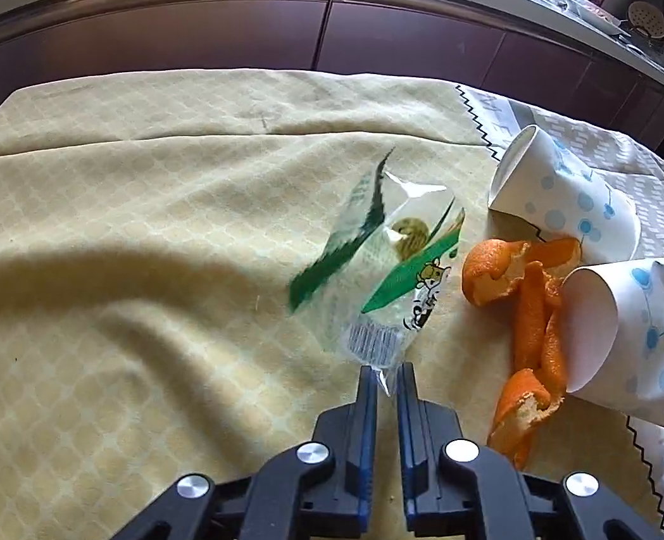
Q1. Does the camera see pixel x=279, y=140 from a shorter distance than pixel x=537, y=138?
A1. no

Q2. If you measured from the camera, would pixel x=549, y=360 or pixel x=261, y=153 be closer? Reply in plain English.
A2. Pixel x=549, y=360 is closest.

Q3. What's the range from the camera to pixel x=110, y=309? Reply in plain English.
A3. Around 0.127 m.

Q4. which one closer to camera, pixel x=500, y=430 or pixel x=239, y=177? Reply in plain English.
A4. Pixel x=500, y=430 is nearer the lens.

Q5. Now find how far pixel x=549, y=360 is from pixel x=279, y=140. Reply in plain English.
A5. It's about 0.172 m.

